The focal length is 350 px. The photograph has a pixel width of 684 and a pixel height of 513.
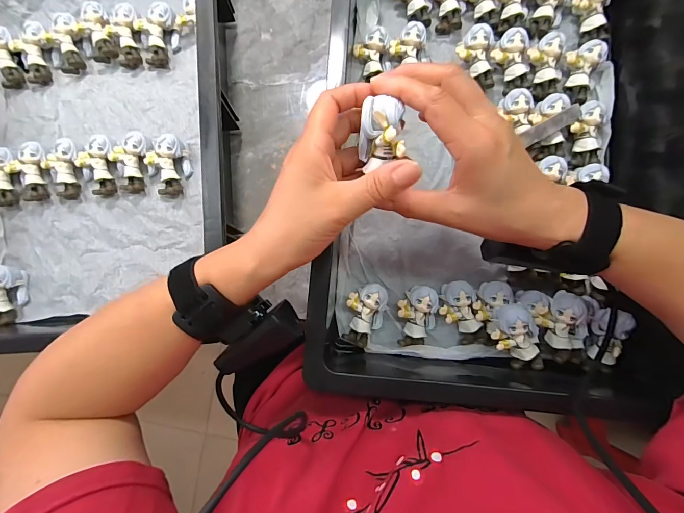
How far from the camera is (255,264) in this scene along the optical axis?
0.214 meters

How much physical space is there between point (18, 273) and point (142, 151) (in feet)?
0.644

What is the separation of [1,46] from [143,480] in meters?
0.477

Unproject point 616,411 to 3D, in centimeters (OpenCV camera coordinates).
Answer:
(24.7, 14.0, 32.0)

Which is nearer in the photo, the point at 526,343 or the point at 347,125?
the point at 347,125

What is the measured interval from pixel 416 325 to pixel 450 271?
0.068 meters

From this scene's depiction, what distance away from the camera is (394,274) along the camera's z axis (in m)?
0.362

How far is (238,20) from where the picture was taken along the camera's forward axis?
391 millimetres

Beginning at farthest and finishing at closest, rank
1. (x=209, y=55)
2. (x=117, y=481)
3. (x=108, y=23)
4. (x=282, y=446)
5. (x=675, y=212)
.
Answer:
(x=108, y=23) > (x=675, y=212) > (x=209, y=55) > (x=282, y=446) > (x=117, y=481)

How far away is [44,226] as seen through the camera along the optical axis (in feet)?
1.230

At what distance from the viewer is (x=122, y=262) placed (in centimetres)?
36.9

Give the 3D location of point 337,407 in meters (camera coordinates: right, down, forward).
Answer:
(-0.004, 0.137, 0.311)

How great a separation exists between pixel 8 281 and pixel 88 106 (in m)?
0.211

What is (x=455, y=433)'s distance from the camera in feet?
0.845

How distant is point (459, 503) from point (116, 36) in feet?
1.730

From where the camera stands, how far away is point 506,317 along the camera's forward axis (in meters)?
0.309

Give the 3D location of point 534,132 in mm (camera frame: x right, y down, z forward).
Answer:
(184, -118, 341)

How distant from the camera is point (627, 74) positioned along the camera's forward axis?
35.9 centimetres

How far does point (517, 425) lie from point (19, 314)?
50.8cm

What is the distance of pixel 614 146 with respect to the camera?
0.360 m

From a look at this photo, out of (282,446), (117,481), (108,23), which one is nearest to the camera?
(117,481)

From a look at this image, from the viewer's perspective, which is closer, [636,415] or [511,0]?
[636,415]

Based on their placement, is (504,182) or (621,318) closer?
(504,182)
